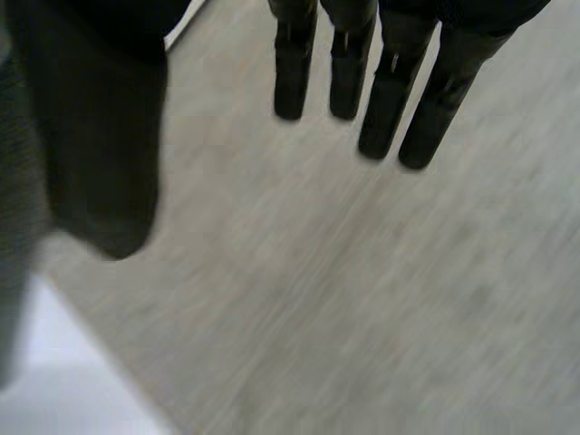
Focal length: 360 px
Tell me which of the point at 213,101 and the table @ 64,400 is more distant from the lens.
The point at 213,101, I'd say.

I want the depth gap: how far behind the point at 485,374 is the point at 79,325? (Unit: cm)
About 23.0 cm further away.

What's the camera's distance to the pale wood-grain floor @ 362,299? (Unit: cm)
Roughly 48.1 cm from the viewpoint.

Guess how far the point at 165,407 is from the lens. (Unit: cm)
Roughly 53.0 cm.

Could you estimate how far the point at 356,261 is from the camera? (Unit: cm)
50.2 cm, roughly.

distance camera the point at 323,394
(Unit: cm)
That's 45.9 cm.

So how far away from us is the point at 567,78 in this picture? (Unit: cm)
Approximately 47.8 cm.

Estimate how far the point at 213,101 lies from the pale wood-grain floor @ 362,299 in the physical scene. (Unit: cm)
It comes to 47.9 cm.

